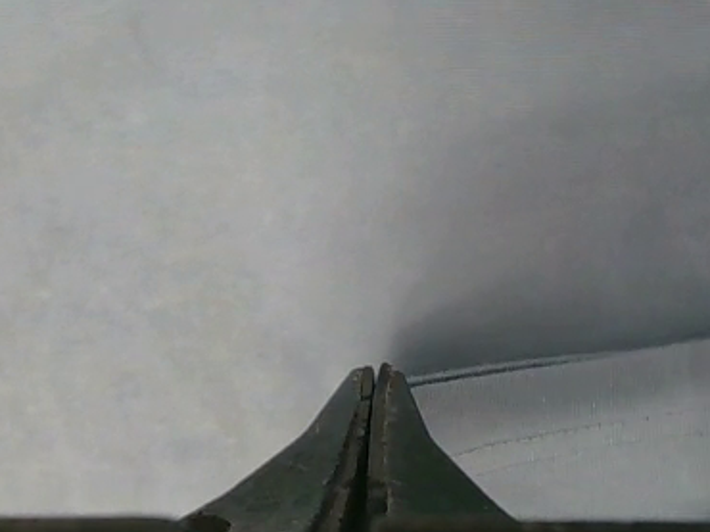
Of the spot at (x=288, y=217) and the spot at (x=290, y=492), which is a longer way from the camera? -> the spot at (x=288, y=217)
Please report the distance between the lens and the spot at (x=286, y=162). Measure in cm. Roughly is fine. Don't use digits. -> sixteen centimetres
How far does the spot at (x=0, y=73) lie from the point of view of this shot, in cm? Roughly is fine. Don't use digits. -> sixteen centimetres
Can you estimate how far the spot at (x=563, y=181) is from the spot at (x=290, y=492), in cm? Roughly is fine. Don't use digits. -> nine centimetres
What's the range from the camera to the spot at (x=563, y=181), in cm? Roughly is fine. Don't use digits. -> fifteen centimetres
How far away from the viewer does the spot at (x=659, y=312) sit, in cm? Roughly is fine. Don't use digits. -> sixteen centimetres
